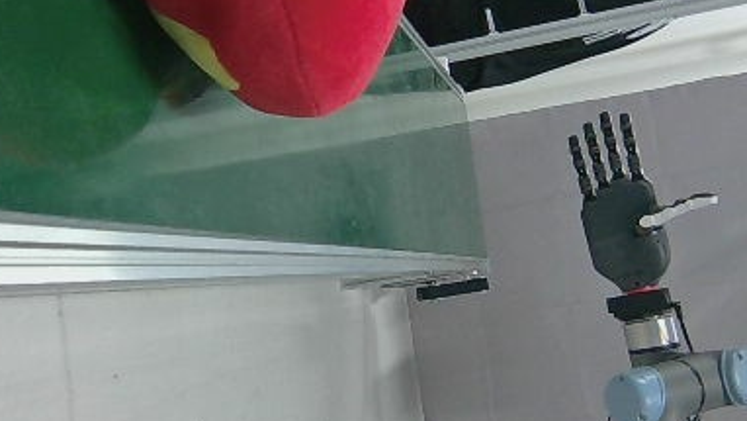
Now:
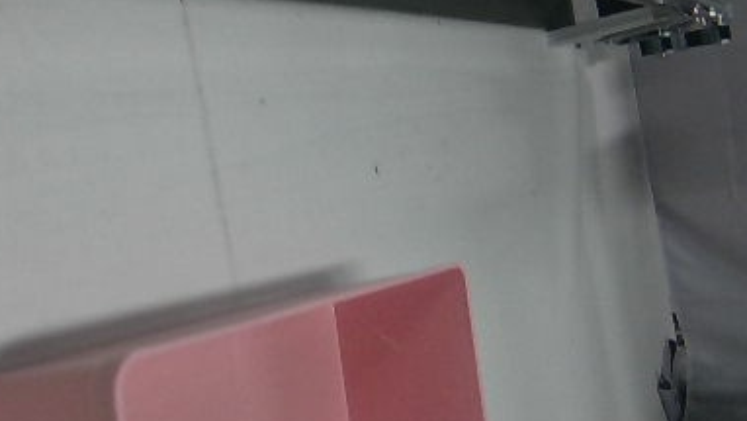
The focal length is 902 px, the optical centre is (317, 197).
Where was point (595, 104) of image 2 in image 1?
[377, 338]
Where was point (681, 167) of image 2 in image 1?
[448, 391]
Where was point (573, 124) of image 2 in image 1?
[360, 359]
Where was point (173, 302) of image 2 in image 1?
out of view
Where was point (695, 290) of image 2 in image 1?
out of view
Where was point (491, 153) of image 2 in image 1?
[294, 397]
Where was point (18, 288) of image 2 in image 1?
out of view
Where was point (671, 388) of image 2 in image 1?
out of view
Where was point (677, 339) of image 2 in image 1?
out of view
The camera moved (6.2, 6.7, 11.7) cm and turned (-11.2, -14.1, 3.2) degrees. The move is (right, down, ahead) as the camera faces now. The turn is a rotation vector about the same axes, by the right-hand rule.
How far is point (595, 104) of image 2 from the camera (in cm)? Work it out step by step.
Same point in image 1: (377, 338)
Lens distortion: small
Corrected for the turn = (377, 338) rotated by (11.2, 14.1, -3.2) degrees = (610, 152)
Shift in y = 152 - 104 = 48 px
Pixels from centre = 152 - 197 = -45 px
Depth = (focal length * move down - pixels from centre * move ahead) / shift = (902 * 6.7 - (-45) * 11.7) / 48 = (6043.4 - (-526.5)) / 48 = 6569.9 / 48 = 136.9 cm
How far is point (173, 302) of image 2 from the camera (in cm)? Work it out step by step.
Same point in image 1: out of view, so can't triangulate
Estimated depth ~ 50.4 cm
